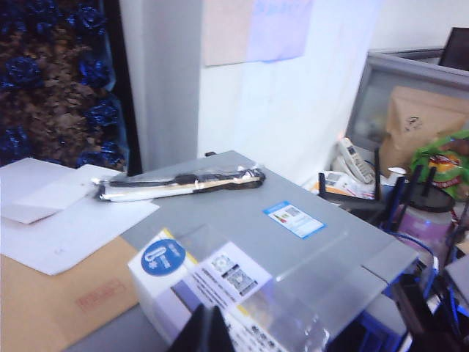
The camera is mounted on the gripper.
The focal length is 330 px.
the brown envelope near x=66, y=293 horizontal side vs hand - Left
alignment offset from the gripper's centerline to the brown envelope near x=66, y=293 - 0.13 m left, 0.13 m down
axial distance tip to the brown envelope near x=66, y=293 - 0.12 m
